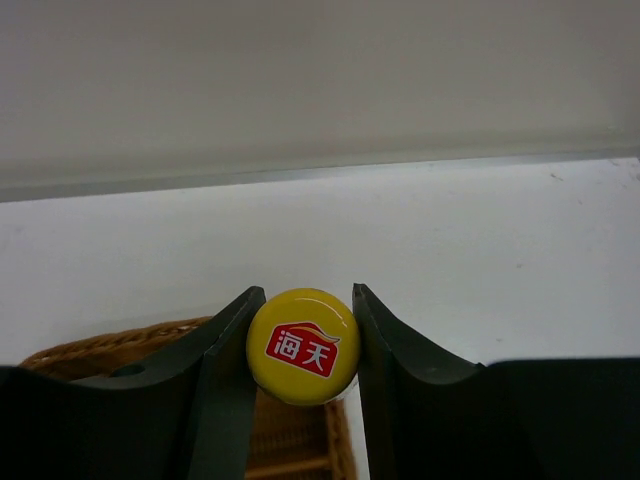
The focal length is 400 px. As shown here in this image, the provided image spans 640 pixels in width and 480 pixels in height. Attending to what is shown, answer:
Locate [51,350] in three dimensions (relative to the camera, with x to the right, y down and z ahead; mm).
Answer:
(-246, 97, 354)

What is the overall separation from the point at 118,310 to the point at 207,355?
41.1 centimetres

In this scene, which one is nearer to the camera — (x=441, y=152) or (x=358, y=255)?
(x=358, y=255)

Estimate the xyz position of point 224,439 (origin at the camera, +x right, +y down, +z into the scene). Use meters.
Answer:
(-0.021, 0.043, 0.085)

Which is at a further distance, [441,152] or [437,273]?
[441,152]

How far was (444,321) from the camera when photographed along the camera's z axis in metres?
0.406

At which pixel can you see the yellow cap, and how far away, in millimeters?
(303, 346), 104 millimeters

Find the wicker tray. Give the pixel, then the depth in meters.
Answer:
[109, 350], 0.355 meters

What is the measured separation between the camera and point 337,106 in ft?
1.468

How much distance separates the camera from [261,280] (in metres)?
0.443

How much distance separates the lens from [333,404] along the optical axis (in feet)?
1.040

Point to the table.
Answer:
(450, 250)

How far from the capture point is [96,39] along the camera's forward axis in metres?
0.361

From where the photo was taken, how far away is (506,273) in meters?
0.428

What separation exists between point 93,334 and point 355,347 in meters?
0.414

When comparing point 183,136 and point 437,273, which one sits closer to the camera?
point 437,273

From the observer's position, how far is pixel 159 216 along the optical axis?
49.7cm

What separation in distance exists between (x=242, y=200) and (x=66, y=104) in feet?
0.716

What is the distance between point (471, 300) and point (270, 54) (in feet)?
1.061

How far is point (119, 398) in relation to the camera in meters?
0.044
